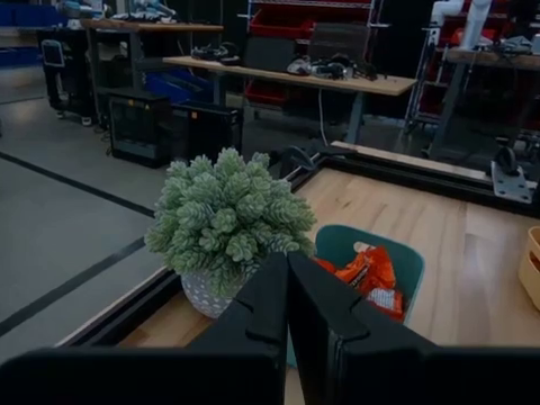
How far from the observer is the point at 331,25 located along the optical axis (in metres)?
3.030

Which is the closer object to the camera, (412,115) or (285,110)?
(285,110)

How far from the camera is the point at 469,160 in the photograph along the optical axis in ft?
9.165

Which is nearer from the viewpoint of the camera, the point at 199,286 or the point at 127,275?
the point at 199,286

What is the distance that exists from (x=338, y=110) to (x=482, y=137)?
1241 millimetres

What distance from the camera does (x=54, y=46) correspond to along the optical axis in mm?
3410

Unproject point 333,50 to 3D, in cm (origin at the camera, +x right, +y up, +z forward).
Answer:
(50.7, 122.9, 297.7)

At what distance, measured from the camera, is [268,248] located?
0.278 m

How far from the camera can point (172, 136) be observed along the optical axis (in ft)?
9.075

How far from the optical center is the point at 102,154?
9.796 ft

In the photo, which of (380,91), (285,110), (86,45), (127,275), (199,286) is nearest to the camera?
(199,286)

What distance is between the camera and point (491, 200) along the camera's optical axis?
1.986 feet

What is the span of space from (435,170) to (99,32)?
3.592 metres

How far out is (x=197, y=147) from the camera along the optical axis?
2.572 m

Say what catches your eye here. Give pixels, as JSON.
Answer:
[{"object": "teal tray", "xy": [397, 250]}]

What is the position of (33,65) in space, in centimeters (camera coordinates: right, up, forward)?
(-306.3, 176.9, 450.5)

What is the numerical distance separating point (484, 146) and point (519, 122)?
42.6 cm

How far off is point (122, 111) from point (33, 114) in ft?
5.939
